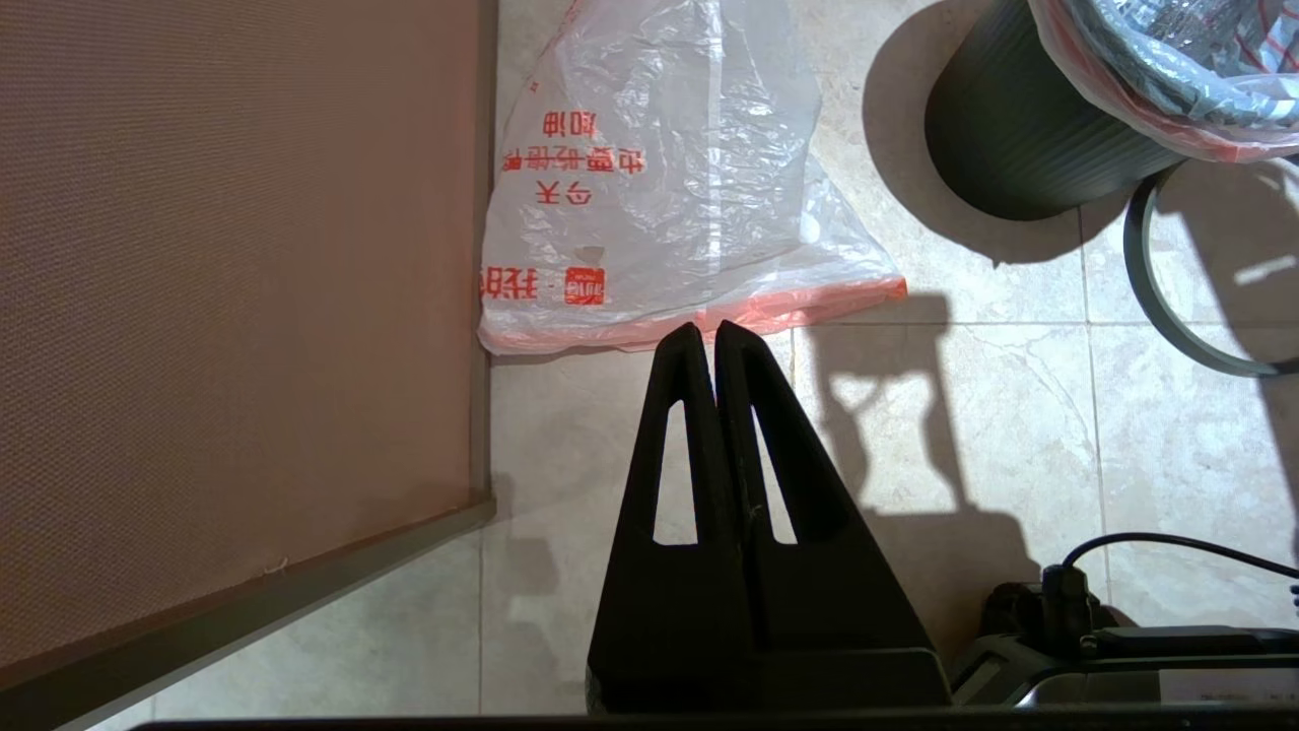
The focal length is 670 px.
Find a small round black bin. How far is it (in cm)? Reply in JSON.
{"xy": [1025, 133], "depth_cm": 53.7}
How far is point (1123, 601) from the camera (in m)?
0.645
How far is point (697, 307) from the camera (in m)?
0.617
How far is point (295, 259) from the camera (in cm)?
31.0
